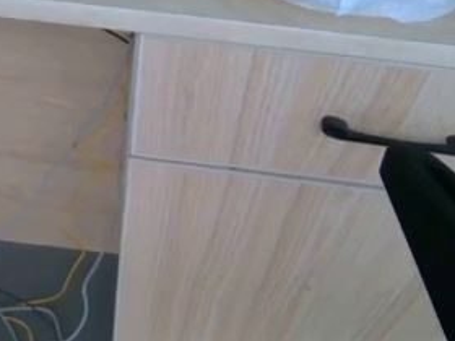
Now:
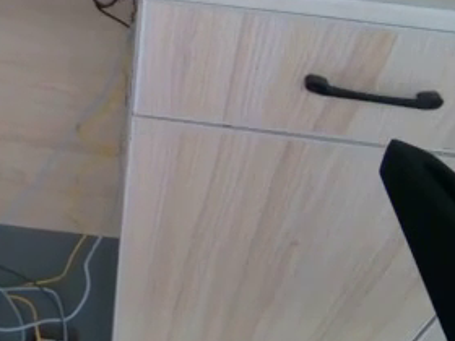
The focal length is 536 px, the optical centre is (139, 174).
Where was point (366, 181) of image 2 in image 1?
[385, 226]
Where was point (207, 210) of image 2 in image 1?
[211, 253]
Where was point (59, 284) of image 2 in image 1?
[56, 304]
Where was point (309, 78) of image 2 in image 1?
[326, 121]
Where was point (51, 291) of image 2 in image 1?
[48, 311]
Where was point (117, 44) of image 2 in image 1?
[115, 59]
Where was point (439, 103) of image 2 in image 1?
out of view
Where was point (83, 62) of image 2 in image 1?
[81, 77]
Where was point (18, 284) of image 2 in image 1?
[14, 305]
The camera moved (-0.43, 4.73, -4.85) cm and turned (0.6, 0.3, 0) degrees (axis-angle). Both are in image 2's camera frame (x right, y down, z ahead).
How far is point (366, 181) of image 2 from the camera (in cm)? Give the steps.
In image 1: (385, 226)
Lens distortion: small
Without the rotation = (385, 226) rotated by (-0.6, -0.3, 0) degrees = (382, 232)
Parallax in y = 232 − 181 = 51 px
Pixels from centre = 232 − 174 = 58 px
Depth = (focal length × move down − pixels from centre × move ahead) / parallax = (536 × 4.73 − 58 × (-4.85)) / 51 = (2535.28 − (-281.3)) / 51 = 2816.58 / 51 = 55.2 cm
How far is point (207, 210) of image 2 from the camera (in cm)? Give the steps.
In image 1: (211, 253)
Lens distortion: small
Without the rotation = (211, 253) rotated by (-0.6, -0.3, 0) degrees = (208, 259)
Parallax in y = 259 − 210 = 49 px
Pixels from centre = 259 − 174 = 85 px
Depth = (focal length × move down − pixels from centre × move ahead) / parallax = (536 × 4.73 − 85 × (-4.85)) / 49 = (2535.28 − (-412.25)) / 49 = 2947.53 / 49 = 60.2 cm
